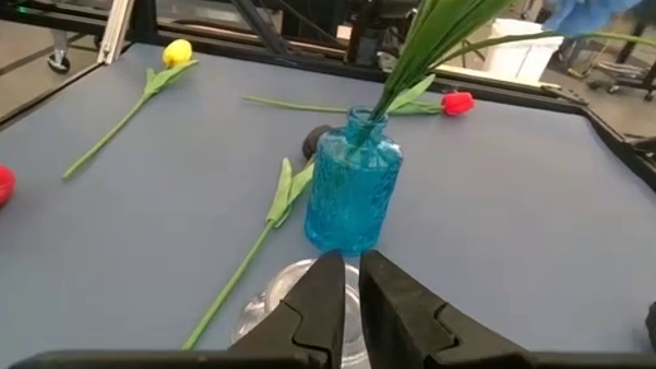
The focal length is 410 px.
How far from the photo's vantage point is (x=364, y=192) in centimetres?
29.6

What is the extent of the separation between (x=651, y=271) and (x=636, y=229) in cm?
6.9

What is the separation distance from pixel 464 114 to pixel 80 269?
1.735ft

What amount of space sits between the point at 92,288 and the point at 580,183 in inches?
20.38

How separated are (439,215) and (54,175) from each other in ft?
1.149

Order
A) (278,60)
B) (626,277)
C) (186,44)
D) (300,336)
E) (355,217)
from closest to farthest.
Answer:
(300,336) < (355,217) < (626,277) < (186,44) < (278,60)

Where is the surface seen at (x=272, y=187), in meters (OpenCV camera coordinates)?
(-0.053, 0.003, 0.387)

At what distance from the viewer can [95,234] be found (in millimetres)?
300

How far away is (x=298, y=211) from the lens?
1.194ft

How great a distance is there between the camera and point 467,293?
315 millimetres

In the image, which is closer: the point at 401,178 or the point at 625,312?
the point at 625,312

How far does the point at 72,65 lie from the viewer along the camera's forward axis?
2.665 meters

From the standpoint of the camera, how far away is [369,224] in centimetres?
31.5

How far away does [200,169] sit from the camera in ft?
1.283

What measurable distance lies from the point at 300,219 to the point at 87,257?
165 mm

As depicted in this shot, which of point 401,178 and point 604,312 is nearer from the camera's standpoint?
point 604,312

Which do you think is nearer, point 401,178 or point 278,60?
point 401,178

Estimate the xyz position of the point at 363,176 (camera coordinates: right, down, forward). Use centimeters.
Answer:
(2.4, -0.6, 28.8)

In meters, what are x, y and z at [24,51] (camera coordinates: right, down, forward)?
(-2.086, -0.916, 2.745)

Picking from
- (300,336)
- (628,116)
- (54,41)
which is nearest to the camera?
(300,336)

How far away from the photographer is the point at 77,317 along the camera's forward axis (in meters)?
0.240

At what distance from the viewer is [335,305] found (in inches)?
2.87

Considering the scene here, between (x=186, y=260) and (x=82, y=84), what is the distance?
345mm
